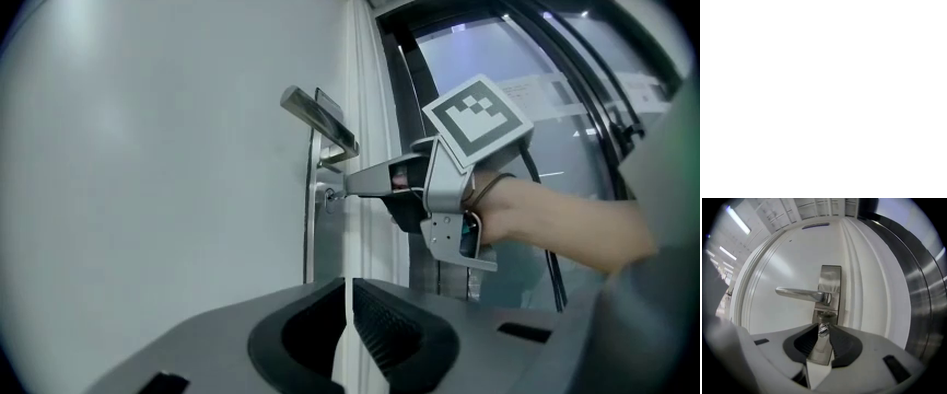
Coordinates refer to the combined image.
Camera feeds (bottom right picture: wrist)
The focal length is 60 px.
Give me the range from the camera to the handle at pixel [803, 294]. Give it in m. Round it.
0.10
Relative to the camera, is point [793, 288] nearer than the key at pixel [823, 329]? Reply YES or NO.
NO
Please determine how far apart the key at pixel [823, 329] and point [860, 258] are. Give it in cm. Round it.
24
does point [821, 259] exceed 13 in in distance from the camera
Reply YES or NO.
NO
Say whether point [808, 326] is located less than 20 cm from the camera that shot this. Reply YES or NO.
YES
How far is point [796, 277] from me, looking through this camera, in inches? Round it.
8
